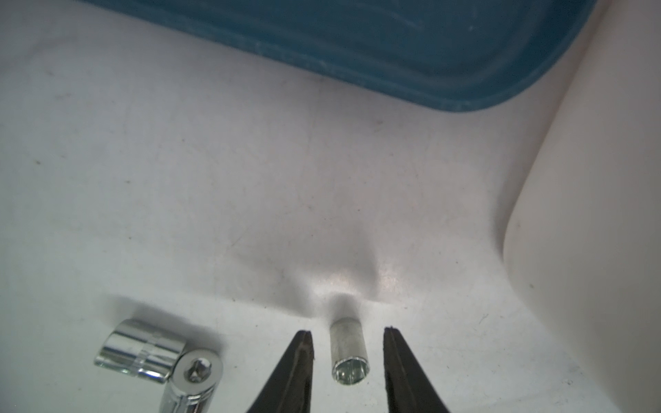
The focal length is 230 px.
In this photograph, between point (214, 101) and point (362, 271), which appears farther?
point (362, 271)

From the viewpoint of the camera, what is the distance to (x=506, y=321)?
12.0 cm

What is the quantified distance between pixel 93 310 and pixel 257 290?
63 mm

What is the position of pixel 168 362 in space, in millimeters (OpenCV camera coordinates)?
(-67, 57, 91)

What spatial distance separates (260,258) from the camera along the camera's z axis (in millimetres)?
92

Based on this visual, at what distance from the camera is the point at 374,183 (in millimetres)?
86

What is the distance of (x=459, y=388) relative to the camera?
13.6cm

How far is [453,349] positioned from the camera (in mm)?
123

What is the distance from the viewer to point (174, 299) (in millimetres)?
94

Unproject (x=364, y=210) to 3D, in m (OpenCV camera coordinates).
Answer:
(0.010, 0.001, 0.089)

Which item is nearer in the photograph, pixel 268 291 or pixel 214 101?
pixel 214 101

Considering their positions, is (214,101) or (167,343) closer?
(214,101)

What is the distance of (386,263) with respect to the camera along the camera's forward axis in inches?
3.89

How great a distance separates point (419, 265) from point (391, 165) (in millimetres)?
44

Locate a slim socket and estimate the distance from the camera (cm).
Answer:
(346,351), 9.6 cm

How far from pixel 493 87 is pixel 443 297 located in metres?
0.083

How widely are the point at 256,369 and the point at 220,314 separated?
0.036 metres

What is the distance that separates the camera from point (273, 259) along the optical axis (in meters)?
0.093
